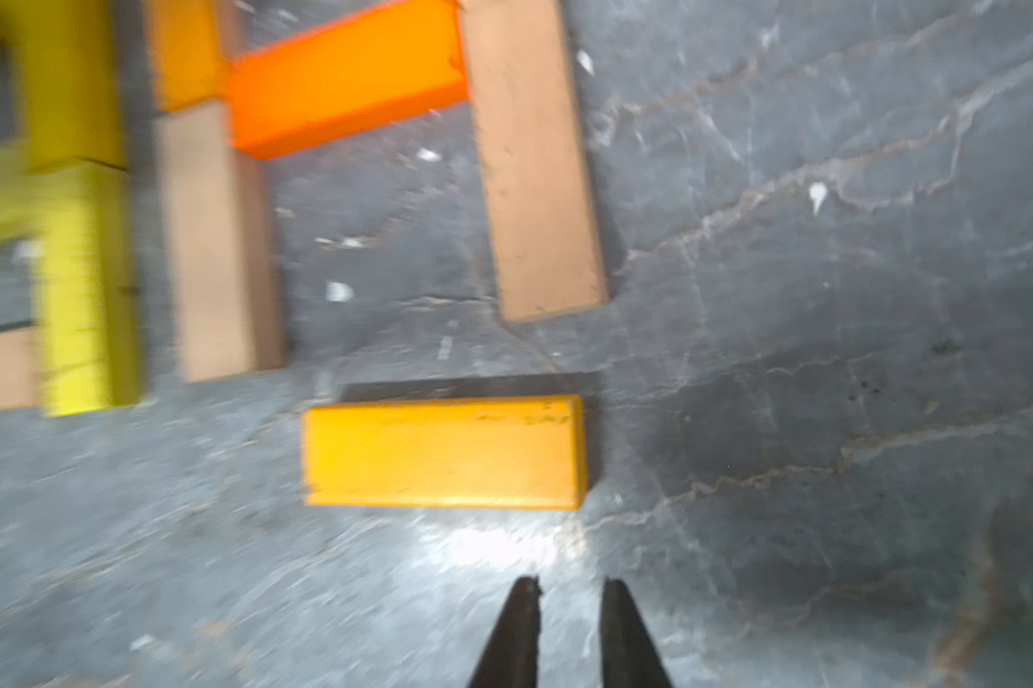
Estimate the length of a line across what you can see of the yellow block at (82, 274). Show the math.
Physical span ≈ 8.8 cm
Opposite edges: (74, 164), (94, 410)
Span in the image = √((94 − 74)² + (410 − 164)²) = 247 px
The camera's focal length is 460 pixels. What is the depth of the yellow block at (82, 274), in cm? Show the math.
Depth = focal length × physical span ÷ span in the image = 460 × 8.8 ÷ 247 = 16.4 cm
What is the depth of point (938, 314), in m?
0.123
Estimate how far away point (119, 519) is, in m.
0.188
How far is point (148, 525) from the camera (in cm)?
18.5
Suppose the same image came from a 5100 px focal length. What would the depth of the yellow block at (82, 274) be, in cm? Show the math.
Depth = focal length × physical span ÷ span in the image = 5100 × 8.8 ÷ 247 = 181.7 cm
